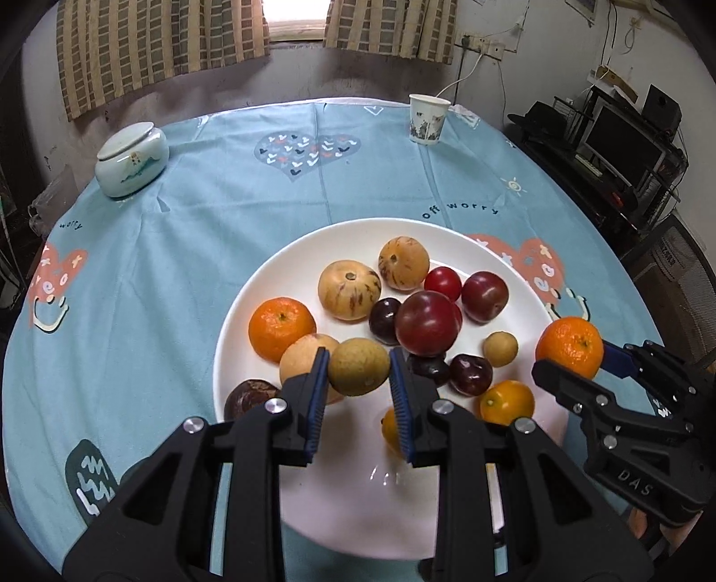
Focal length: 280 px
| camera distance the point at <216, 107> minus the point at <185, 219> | 20.4 inches. |
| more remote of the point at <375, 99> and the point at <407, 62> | The point at <407, 62>. |
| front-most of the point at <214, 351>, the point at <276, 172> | The point at <214, 351>. |
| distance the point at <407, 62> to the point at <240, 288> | 42.7 inches. |
